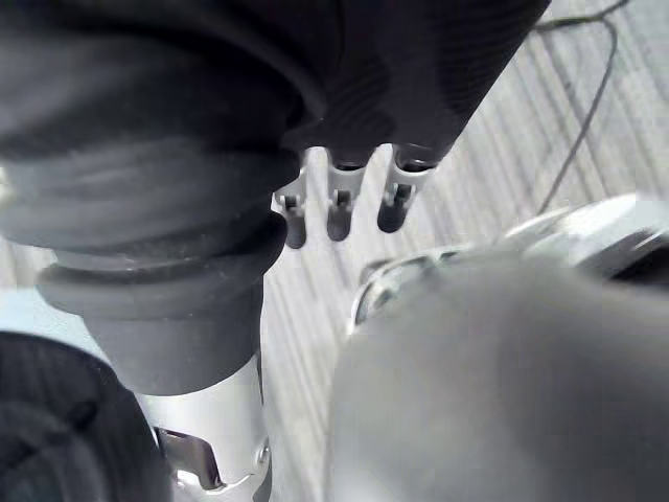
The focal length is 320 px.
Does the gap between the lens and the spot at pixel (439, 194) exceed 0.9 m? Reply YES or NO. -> NO
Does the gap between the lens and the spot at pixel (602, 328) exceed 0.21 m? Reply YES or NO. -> NO
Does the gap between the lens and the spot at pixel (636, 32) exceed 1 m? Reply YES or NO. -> NO
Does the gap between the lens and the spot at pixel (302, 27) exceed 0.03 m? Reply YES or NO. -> YES
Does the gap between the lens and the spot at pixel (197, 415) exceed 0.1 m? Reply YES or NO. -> NO
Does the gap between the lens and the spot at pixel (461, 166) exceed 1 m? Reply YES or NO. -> NO
